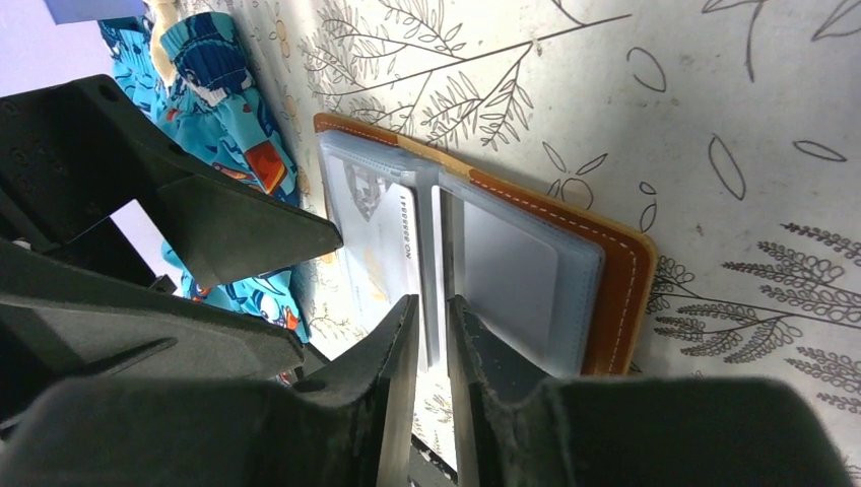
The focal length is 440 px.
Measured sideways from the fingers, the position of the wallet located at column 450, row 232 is 0.6 centimetres right.
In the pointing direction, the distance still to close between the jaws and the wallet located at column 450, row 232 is 1.7 centimetres.
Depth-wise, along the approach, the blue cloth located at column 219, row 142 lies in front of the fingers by 13.3 centimetres.
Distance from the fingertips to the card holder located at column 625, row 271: 6.7 centimetres.
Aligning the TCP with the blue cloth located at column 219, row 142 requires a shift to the left.
